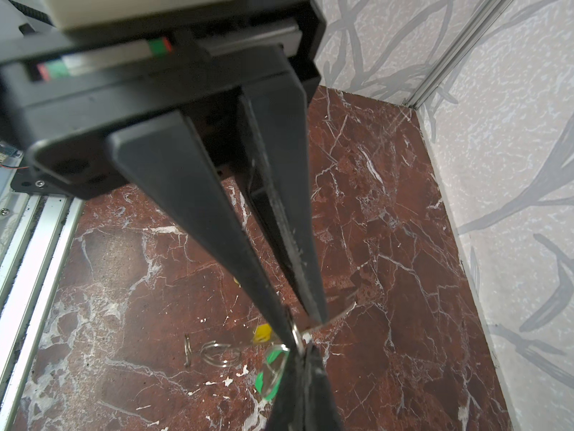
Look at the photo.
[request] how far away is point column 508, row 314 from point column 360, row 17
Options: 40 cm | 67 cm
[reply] 67 cm
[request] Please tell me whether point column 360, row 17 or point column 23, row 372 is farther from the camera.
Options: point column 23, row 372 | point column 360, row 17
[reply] point column 360, row 17
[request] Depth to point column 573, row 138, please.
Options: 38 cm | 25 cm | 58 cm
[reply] 38 cm
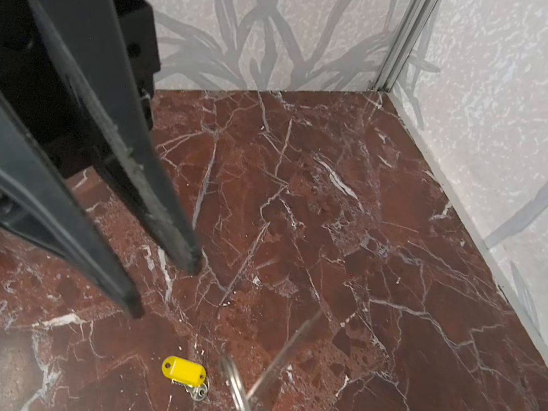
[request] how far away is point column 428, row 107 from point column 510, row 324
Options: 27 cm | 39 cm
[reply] 39 cm
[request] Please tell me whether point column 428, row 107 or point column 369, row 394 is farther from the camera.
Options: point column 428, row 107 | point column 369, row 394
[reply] point column 428, row 107
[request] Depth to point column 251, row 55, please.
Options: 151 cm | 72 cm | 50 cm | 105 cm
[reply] 72 cm
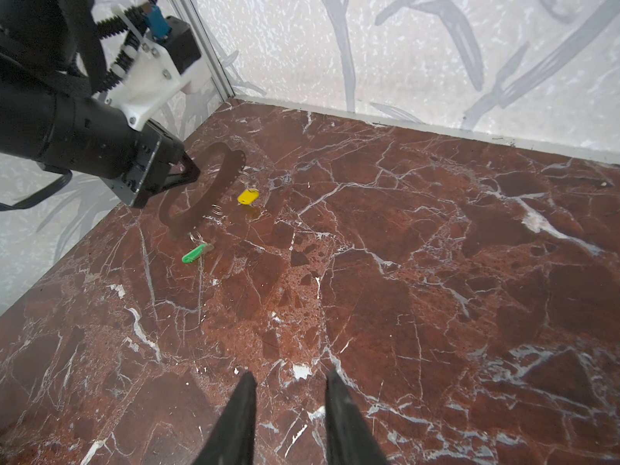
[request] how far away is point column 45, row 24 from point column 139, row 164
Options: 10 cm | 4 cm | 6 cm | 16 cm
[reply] 10 cm
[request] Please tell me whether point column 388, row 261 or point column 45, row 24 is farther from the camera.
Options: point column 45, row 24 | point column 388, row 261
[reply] point column 388, row 261
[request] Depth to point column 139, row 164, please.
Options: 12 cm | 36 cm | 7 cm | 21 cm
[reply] 21 cm
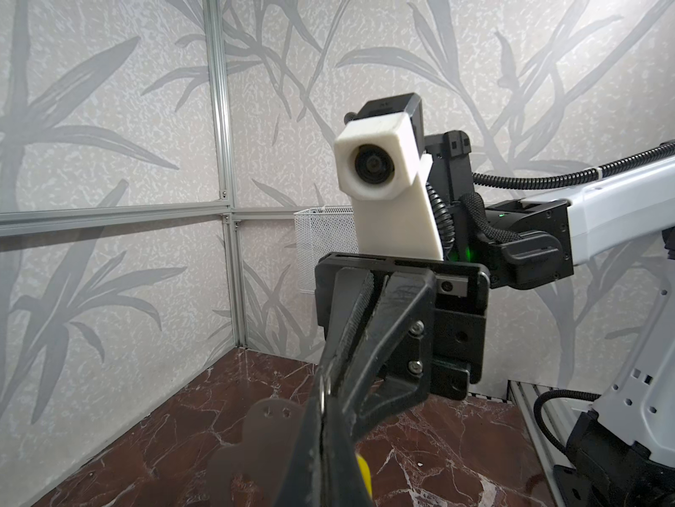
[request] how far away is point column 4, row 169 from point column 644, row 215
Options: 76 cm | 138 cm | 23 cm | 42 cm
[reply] 76 cm
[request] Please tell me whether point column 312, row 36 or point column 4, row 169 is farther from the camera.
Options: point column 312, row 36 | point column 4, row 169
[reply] point column 312, row 36
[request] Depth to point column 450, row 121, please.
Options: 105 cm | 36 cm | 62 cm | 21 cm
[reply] 62 cm
